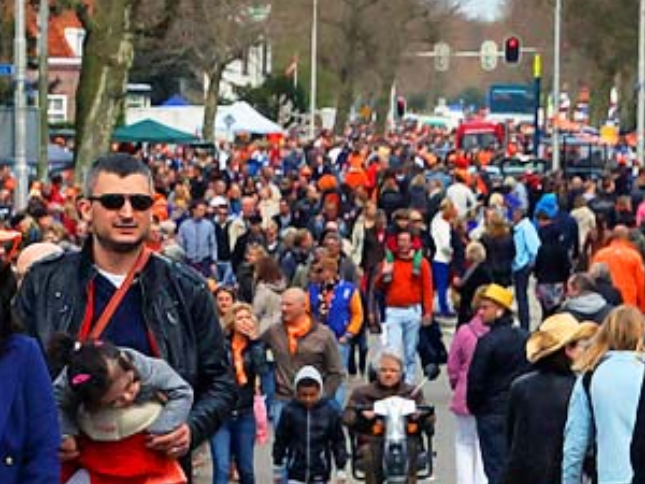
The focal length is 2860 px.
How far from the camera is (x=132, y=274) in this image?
8642 millimetres

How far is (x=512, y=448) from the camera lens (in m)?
12.1

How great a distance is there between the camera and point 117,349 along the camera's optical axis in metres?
8.36

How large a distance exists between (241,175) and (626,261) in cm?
3493

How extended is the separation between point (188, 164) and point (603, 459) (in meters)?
57.1

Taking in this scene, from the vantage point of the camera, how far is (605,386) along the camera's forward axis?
1142cm

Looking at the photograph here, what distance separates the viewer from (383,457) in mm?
16074

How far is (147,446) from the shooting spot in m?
8.54

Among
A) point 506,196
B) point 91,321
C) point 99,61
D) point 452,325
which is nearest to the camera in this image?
point 91,321

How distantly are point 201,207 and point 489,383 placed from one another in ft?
57.1

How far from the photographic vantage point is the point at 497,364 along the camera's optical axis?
17.0m

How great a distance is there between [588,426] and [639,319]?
51cm

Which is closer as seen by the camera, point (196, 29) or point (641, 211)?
point (641, 211)

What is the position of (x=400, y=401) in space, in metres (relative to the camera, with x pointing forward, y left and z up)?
(16.33, -0.45, -0.91)

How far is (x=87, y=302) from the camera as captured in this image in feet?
28.3

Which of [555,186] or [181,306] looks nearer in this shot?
[181,306]

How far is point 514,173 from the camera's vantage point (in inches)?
2659

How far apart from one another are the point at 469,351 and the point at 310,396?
241cm

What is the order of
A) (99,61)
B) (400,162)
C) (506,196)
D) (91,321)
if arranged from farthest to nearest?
(400,162) > (99,61) > (506,196) > (91,321)

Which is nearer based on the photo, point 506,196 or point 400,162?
point 506,196

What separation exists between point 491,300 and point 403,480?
1.60m

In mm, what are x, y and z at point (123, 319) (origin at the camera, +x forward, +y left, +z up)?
(8632, 600, -234)

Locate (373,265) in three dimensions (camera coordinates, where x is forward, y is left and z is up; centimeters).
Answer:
(3029, -54, -25)
